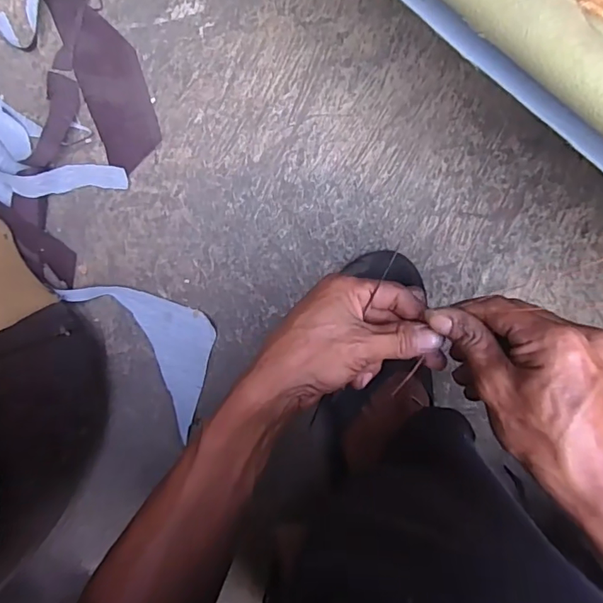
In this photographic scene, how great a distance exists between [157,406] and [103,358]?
8.6 cm

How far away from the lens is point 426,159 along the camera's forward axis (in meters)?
0.50

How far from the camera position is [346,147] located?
19.87 inches

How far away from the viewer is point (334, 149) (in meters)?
0.51

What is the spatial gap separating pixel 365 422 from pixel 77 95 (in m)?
0.46

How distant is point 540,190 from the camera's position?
0.49 m

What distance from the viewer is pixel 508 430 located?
30.1cm

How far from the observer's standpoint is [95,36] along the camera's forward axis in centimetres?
50.1

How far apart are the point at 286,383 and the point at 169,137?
327 mm

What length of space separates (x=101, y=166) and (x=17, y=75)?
145 millimetres

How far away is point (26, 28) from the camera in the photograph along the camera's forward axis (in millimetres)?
507

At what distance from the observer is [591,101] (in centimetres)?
22.0

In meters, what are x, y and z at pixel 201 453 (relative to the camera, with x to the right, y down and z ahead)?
(-0.067, 0.097, 0.341)

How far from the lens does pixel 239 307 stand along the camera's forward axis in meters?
0.55

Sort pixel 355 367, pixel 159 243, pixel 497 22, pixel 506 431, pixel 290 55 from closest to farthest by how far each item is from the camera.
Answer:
pixel 497 22
pixel 506 431
pixel 355 367
pixel 290 55
pixel 159 243

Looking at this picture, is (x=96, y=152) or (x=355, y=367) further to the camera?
(x=96, y=152)

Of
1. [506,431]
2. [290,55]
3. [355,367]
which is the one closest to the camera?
[506,431]

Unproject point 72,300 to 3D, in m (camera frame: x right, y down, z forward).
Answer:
(-0.255, -0.004, 0.545)

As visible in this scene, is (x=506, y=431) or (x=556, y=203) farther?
(x=556, y=203)

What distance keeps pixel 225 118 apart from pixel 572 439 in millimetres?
419

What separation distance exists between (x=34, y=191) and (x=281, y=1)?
34.2 centimetres

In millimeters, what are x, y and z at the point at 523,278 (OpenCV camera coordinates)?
(225, -26, 515)

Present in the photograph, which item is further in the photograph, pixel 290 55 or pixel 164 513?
pixel 290 55
